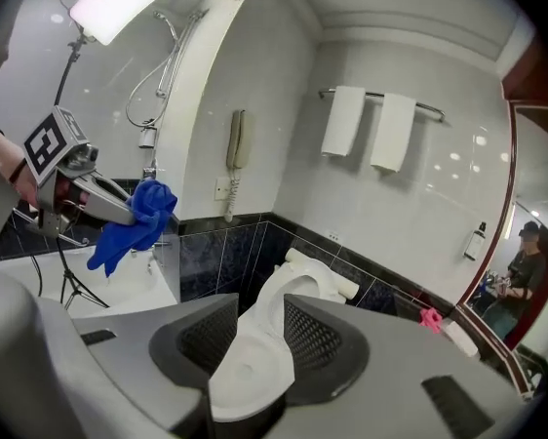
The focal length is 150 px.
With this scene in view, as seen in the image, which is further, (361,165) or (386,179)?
(361,165)

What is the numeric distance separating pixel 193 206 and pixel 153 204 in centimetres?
35.2

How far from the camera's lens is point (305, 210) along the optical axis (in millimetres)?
811

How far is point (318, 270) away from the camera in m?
0.581

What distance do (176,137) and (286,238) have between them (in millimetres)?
767

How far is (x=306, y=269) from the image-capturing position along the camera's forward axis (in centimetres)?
59.6

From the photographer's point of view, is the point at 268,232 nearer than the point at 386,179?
No

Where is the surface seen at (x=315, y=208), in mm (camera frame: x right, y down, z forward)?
(223, -60, 779)

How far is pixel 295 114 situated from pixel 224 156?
533 millimetres

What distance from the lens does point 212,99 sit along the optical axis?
1.233ft

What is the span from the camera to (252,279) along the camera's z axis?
110.2 centimetres

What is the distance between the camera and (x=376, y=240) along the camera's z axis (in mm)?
621

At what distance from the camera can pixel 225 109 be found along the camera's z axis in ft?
1.410

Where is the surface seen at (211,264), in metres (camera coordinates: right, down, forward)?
(-0.314, 0.229, 0.680)

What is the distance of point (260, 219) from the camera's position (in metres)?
0.872

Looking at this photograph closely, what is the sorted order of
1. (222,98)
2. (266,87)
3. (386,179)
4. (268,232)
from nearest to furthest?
(222,98), (266,87), (386,179), (268,232)

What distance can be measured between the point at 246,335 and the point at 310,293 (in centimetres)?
38.4
